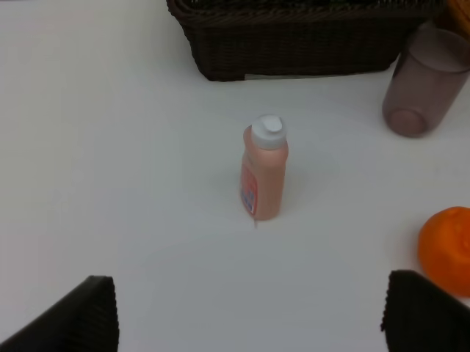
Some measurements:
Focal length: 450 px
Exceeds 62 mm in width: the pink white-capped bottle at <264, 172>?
No.
